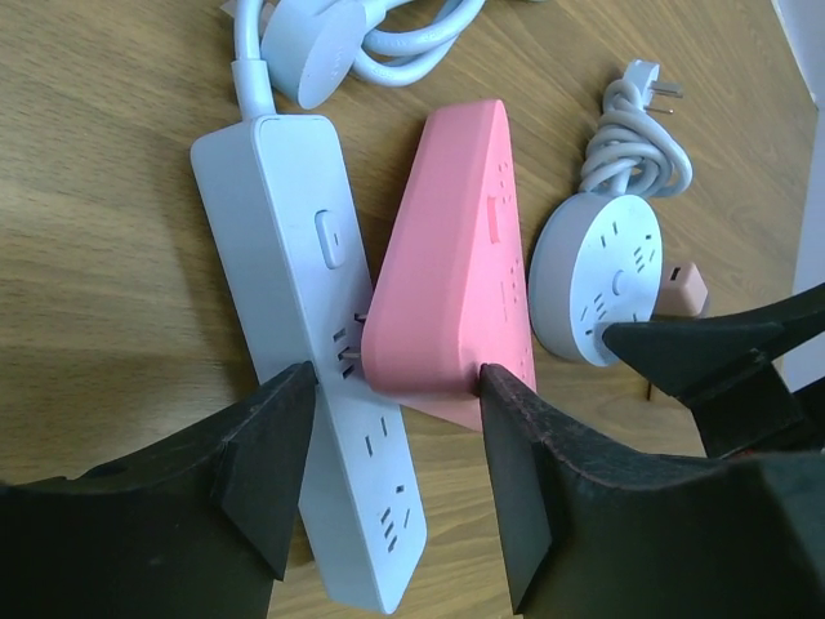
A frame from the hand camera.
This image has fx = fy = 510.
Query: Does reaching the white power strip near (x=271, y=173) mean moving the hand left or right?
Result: left
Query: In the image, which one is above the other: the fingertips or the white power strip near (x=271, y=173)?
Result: The white power strip near (x=271, y=173) appears above the fingertips in the image.
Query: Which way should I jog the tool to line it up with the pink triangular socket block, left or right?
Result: Right, that's it.
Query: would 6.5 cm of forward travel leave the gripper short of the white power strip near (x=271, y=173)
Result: no
